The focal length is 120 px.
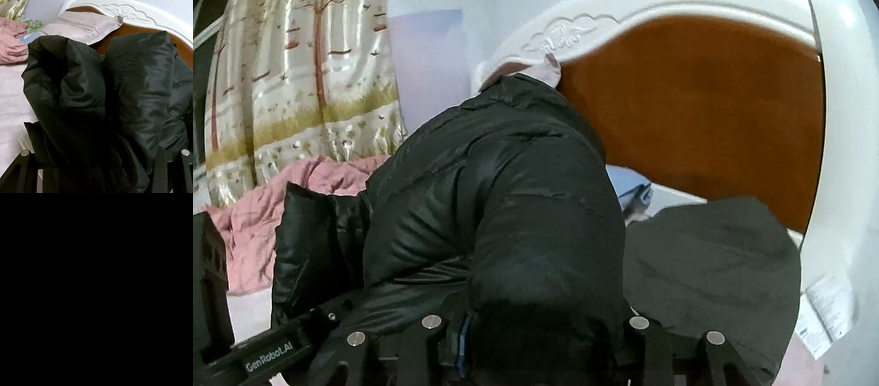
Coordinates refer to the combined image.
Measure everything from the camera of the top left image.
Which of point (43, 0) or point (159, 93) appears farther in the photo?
point (43, 0)

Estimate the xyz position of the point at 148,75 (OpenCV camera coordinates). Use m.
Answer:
(0.030, -0.012, 0.063)

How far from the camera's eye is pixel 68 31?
51.0cm

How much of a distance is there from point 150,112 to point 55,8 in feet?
4.305

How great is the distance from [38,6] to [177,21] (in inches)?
45.24

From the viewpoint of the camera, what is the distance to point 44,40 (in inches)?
3.17

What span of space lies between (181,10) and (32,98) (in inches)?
31.87

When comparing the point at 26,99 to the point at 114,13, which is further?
the point at 114,13

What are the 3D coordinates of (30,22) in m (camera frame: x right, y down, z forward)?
(-0.628, -0.671, 0.799)

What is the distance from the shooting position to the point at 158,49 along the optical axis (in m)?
0.065

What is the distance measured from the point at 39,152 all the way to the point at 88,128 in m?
0.045

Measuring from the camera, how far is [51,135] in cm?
6.9

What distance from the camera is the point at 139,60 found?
0.219ft

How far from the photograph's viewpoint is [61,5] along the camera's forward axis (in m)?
0.907

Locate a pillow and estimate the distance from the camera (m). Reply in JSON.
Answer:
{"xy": [83, 26], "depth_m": 0.568}

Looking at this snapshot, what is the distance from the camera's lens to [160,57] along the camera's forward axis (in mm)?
65

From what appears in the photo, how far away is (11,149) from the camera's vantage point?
147 mm

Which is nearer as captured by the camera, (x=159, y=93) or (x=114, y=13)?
(x=159, y=93)

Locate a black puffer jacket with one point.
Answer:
(123, 84)
